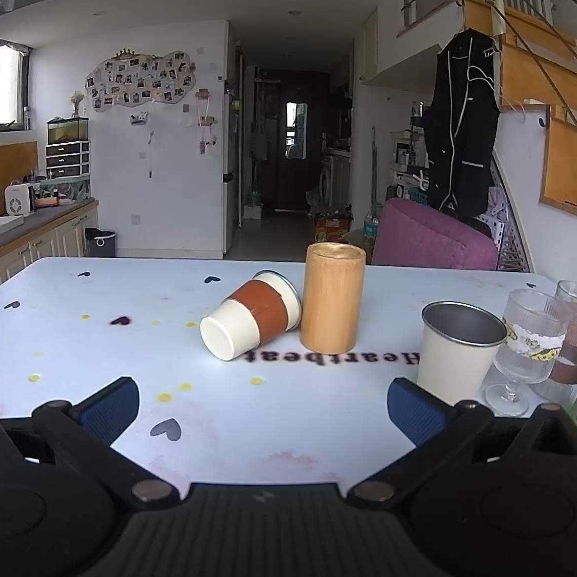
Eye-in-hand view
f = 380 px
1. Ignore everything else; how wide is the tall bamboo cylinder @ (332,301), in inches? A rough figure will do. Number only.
3
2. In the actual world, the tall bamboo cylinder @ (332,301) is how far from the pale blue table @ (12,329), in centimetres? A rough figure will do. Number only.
45
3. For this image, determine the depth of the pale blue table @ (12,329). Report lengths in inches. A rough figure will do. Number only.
18
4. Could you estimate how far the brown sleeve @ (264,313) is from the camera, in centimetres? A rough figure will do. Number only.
42
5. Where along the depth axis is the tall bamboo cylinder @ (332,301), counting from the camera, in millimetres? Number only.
420
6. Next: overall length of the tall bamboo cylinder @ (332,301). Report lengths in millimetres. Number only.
136
